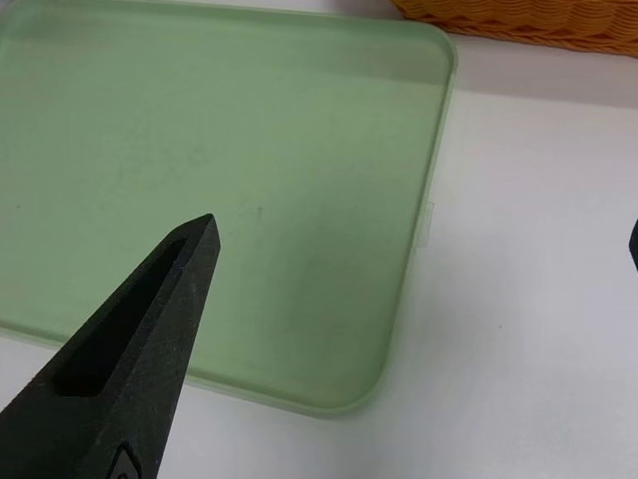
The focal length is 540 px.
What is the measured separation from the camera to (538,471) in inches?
10.51

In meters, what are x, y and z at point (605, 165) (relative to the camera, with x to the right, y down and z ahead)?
(0.177, -0.046, 0.317)

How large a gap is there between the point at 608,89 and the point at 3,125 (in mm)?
445

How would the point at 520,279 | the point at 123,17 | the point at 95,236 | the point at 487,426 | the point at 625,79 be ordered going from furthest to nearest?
1. the point at 123,17
2. the point at 95,236
3. the point at 625,79
4. the point at 520,279
5. the point at 487,426

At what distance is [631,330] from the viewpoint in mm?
280

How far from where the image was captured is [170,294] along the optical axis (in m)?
0.097

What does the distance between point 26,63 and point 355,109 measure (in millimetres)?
283

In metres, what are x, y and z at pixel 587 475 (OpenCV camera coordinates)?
(0.138, 0.121, 0.260)

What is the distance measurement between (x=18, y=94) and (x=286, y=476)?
36.5 centimetres

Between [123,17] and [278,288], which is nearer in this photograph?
[278,288]

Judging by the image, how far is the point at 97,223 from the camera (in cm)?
39.2

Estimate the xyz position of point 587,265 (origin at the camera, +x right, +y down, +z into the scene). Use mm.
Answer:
(156, 15, 298)

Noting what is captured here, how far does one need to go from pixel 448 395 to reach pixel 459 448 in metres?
0.028

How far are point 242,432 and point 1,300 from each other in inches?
7.81

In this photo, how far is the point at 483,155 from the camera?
340 millimetres

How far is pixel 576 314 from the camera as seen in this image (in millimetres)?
290

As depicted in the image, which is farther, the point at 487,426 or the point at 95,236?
the point at 95,236

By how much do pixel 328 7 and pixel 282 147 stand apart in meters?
0.123

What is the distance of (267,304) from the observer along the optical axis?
33.8 centimetres

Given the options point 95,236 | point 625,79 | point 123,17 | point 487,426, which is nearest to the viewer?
point 487,426

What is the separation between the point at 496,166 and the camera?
33.5 cm

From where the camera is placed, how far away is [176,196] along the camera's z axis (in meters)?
0.384

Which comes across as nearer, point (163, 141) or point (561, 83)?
point (561, 83)
